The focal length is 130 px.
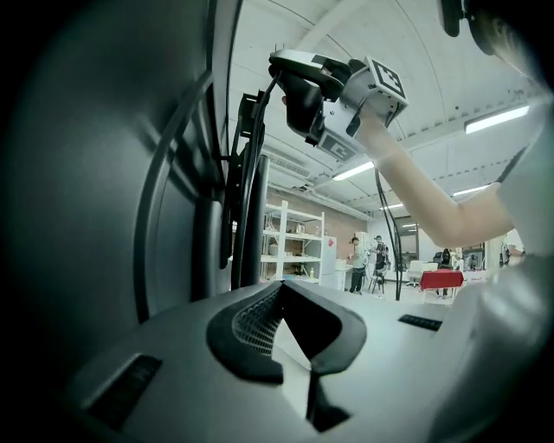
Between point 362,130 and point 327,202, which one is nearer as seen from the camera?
point 362,130

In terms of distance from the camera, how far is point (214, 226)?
21.4cm

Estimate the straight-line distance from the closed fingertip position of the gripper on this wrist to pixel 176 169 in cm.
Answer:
15.4

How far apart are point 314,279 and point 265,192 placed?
2569mm

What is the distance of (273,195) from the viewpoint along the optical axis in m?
2.985

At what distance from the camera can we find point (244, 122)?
57.2 cm

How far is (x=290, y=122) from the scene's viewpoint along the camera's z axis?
6.73 inches

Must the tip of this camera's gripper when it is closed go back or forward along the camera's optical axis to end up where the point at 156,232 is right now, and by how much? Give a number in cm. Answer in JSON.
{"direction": "back", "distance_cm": 2.7}

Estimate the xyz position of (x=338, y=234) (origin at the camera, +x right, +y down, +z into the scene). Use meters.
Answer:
(1.934, 0.514, 4.014)

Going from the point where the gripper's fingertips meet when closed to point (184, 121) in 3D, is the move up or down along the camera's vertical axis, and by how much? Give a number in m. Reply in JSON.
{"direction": "up", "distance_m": 0.150}

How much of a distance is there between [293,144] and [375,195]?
3121 millimetres

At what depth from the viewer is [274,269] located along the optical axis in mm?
2623

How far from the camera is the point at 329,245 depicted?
280.3 cm

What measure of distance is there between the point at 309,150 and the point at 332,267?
2.544 metres

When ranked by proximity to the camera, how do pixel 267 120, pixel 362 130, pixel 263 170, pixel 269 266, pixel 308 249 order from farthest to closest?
pixel 308 249, pixel 269 266, pixel 267 120, pixel 263 170, pixel 362 130

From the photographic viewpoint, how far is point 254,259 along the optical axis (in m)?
0.316

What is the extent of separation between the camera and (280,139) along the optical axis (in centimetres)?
198.5

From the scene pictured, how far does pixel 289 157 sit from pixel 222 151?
7.648 ft

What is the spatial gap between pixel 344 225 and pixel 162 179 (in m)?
4.825

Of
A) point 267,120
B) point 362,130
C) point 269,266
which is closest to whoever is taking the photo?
point 362,130

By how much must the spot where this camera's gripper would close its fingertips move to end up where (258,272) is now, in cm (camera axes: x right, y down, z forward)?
(-5.9, 8.5, 20.9)

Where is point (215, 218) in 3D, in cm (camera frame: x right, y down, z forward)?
(-11.1, 0.0, 21.7)

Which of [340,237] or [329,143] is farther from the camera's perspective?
[340,237]

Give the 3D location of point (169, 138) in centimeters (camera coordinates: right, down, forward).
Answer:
(-9.4, -6.9, 8.3)

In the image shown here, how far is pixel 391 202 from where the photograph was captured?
3648 millimetres

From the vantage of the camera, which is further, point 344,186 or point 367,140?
point 344,186

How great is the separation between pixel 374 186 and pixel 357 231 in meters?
2.248
